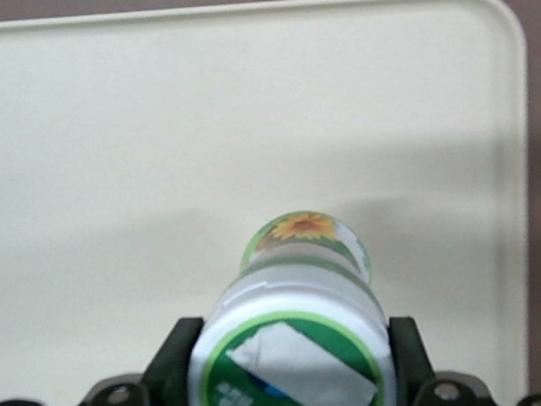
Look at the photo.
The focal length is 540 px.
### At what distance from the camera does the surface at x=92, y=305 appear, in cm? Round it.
34

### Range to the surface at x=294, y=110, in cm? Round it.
30

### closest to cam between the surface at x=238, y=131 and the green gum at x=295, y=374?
green gum at x=295, y=374

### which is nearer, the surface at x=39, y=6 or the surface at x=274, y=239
surface at x=274, y=239

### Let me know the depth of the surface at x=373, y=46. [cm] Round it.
28

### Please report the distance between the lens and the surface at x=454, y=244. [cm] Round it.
30

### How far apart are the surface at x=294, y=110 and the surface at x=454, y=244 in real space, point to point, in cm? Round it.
12

